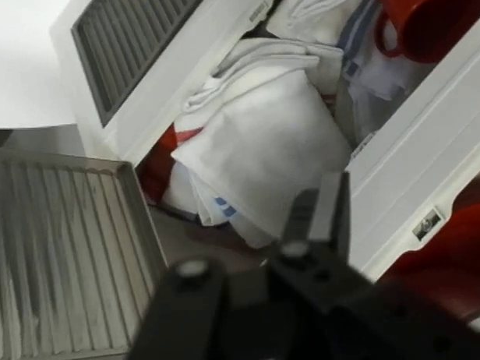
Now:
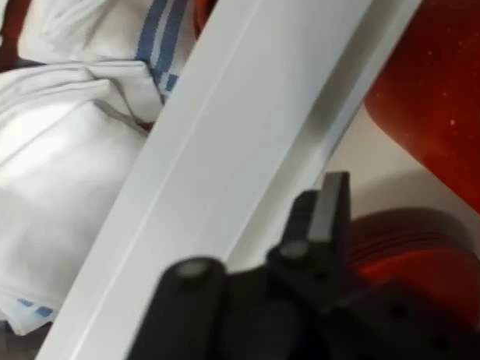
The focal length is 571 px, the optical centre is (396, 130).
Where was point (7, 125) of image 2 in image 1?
[246, 74]
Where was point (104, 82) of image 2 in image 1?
[316, 58]
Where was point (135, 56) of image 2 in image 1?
[336, 45]
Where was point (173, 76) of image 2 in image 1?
[354, 64]
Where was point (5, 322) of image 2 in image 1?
[196, 215]
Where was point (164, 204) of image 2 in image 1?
[426, 122]
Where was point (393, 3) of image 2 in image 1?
out of view
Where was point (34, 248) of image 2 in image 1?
[236, 164]
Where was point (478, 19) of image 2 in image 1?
out of view
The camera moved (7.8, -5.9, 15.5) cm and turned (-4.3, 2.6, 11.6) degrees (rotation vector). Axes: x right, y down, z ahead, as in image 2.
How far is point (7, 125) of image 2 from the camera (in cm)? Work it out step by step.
Match in image 1: (246, 74)
Lens distortion: small
With the camera's turn undone = (246, 74) rotated by (4.3, -2.6, -11.6) degrees = (204, 64)
Parallax in x = 204 - 7 = 197 px
Pixels from centre = 204 - 396 = -192 px
Depth = (focal length * move right - pixels from centre * move ahead) / parallax = (571 * 7.8 - (-192) * 15.5) / 197 = (4453.8 - (-2976)) / 197 = 7429.8 / 197 = 37.7 cm
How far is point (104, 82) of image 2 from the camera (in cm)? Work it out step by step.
Match in image 1: (316, 58)
Lens distortion: small
With the camera's turn undone = (316, 58) rotated by (4.3, -2.6, -11.6) degrees = (271, 34)
Parallax in x = 271 - 104 = 167 px
Pixels from centre = 271 - 396 = -125 px
Depth = (focal length * move right - pixels from centre * move ahead) / parallax = (571 * 7.8 - (-125) * 15.5) / 167 = (4453.8 - (-1937.5)) / 167 = 6391.3 / 167 = 38.3 cm
